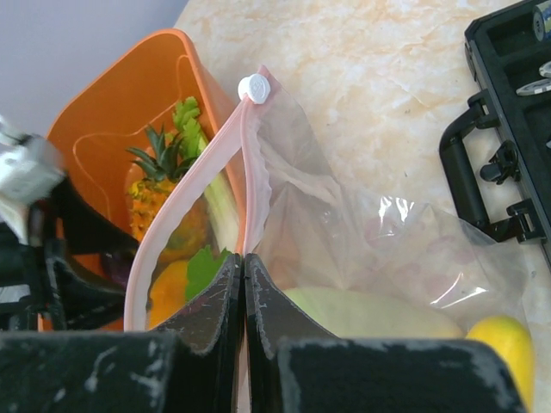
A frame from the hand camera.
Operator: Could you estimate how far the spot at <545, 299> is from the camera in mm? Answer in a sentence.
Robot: The range from the camera to the spot at <545, 299> is 339 millimetres.
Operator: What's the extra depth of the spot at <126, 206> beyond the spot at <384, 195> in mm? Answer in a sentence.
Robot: Relative to the spot at <384, 195>, the spot at <126, 206> is further back by 160 millimetres.
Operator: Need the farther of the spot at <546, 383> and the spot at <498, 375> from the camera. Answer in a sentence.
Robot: Depth comparison of the spot at <546, 383> and the spot at <498, 375>: the farther is the spot at <546, 383>.
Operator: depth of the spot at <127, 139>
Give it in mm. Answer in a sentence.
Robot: From the look of it, the spot at <127, 139> is 599 millimetres from the camera.
